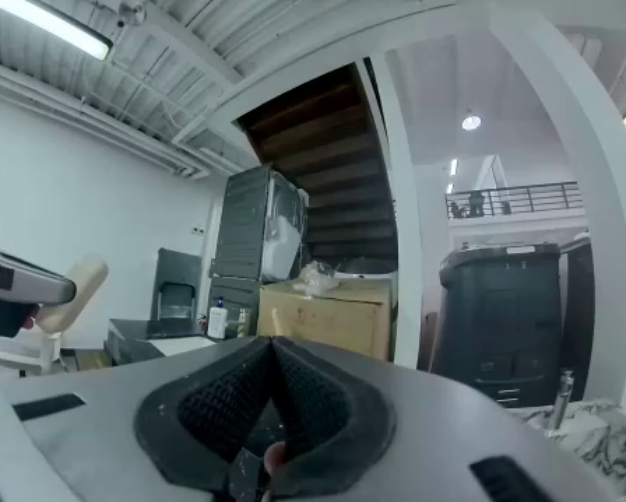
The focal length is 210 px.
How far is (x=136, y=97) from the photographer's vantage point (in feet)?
4.755

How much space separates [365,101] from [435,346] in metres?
1.780

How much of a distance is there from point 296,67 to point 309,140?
28.85 inches

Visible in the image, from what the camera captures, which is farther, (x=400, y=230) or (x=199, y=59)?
(x=199, y=59)

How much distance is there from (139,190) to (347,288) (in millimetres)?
2746

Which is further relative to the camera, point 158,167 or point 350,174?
point 158,167

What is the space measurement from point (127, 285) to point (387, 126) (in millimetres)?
2955

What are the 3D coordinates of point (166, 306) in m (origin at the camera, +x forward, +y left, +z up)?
(2.194, 1.780, -0.734)

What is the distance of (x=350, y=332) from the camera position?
727 millimetres

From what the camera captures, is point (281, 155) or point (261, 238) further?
point (281, 155)

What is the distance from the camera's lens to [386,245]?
2485 mm

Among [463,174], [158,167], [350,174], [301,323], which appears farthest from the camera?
[463,174]

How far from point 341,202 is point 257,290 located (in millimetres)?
1451

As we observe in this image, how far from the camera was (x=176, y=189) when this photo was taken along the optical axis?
2.524 meters

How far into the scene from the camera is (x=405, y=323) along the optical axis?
2.786 feet

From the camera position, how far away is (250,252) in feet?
4.498

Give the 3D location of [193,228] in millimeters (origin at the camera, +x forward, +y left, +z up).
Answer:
(2752, 1739, 318)

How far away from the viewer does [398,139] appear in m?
0.966

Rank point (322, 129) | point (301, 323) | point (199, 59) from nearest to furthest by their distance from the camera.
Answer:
point (301, 323), point (199, 59), point (322, 129)

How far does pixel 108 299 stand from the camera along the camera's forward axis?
1.705 meters

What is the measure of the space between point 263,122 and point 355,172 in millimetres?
1051

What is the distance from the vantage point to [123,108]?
153.7cm

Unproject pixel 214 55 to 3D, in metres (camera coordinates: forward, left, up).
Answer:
(1.189, 0.732, 1.607)
